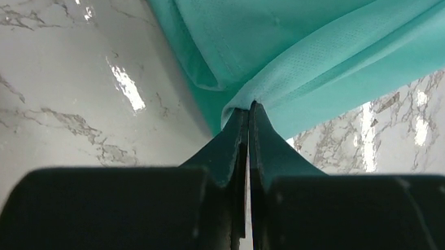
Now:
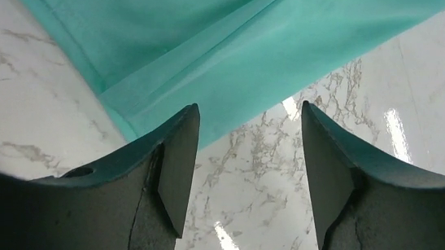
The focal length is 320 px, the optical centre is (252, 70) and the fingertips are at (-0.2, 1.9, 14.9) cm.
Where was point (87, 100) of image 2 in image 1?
[154, 67]
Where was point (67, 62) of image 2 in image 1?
[142, 15]
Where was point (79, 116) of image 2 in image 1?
[140, 86]
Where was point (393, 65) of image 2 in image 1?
out of view
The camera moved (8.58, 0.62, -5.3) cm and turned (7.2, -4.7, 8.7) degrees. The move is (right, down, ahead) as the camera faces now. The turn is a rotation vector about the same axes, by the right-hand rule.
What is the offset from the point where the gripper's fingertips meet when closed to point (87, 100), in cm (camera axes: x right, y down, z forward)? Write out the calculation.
Same point in image 1: (154, 67)
Lens distortion: small
With the camera's turn undone = (154, 67) rotated by (-7.2, 4.7, -8.7) degrees = (185, 120)
Disparity in x = 185 − 87 = 98 px
Pixels from centre = 185 − 252 = -67 px
Depth = (focal length × move right − pixels from centre × move ahead) / disparity = (320 × 8.58 − (-67) × (-5.3)) / 98 = (2745.6 − 355.1) / 98 = 2390.5 / 98 = 24.4 cm
Right of the camera = (x − centre x) × depth / focal length = (87 − 252) × 24.4 / 320 = -12.6 cm
Down from the camera = (y − centre y) × depth / focal length = (100 − 70) × 24.4 / 320 = 2.3 cm
Offset = (right, down, depth) − fingertips = (-12.6, 2.3, 24.4) − (-0.2, 1.9, 14.9) = (-12.4, 0.4, 9.5) cm
If I closed now, would that point be between the fingertips? no
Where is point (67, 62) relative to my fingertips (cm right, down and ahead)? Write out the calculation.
Same point in image 1: (142, 15)
Lens distortion: small
With the camera's turn undone = (142, 15) rotated by (-7.2, 4.7, -8.7) degrees = (168, 71)
Disparity in x = 168 − 67 = 101 px
Pixels from centre = 168 − 252 = -84 px
Depth = (focal length × move right − pixels from centre × move ahead) / disparity = (320 × 8.58 − (-84) × (-5.3)) / 101 = (2745.6 − 445.2) / 101 = 2300.4 / 101 = 22.8 cm
Right of the camera = (x − centre x) × depth / focal length = (67 − 252) × 22.8 / 320 = -13.2 cm
Down from the camera = (y − centre y) × depth / focal length = (62 − 70) × 22.8 / 320 = -0.6 cm
Offset = (right, down, depth) − fingertips = (-13.2, -0.6, 22.8) − (-0.2, 1.9, 14.9) = (-13.0, -2.5, 7.9) cm
If I closed now, would that point be between the fingertips? no
